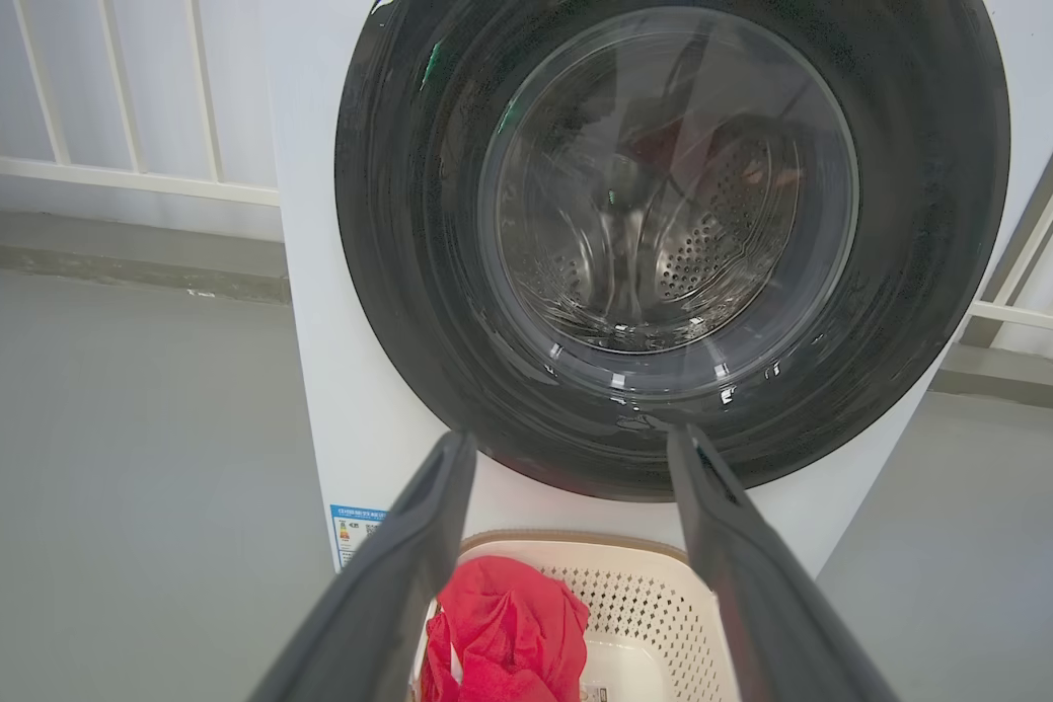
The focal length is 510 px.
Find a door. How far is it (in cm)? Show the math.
Position in the image: (417, 254)
Endpoints: (345, 251), (990, 251)
Size in the image = 990 - 345 = 645 px
True size ≈ 44.9 cm
Distance = focal length · true size / size in the image = 510 · 44.9 / 645 = 35.5 cm
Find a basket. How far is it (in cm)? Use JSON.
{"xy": [650, 619], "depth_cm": 54.3}
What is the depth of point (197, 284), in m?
1.071
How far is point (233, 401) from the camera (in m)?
0.799
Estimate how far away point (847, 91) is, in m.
0.316
